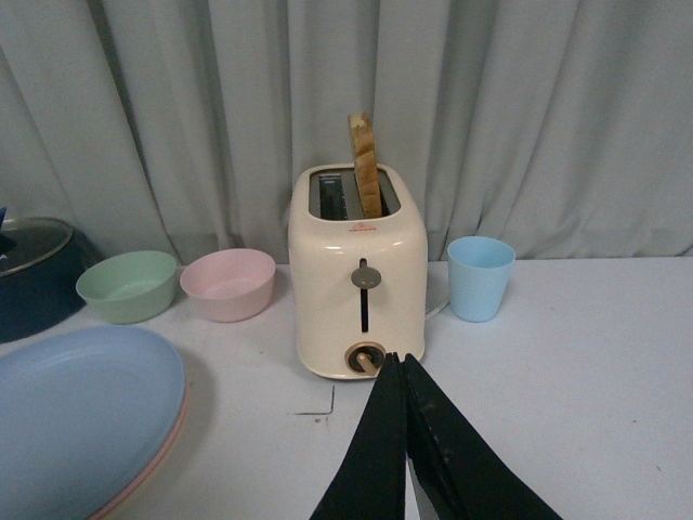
Query: Suppose I flip the picture like a mirror. Where does the blue cup land relative to the cream toaster: left or right?
Result: left
Query: Sliding the blue cup straight sideways in the image until it meets the cream toaster, which direction would it travel: right or left?
Result: left
Query: If air were blown at the green bowl @ [128, 287] from the photo's middle outward, which way would the green bowl @ [128, 287] be pushed, left or right?
Result: left
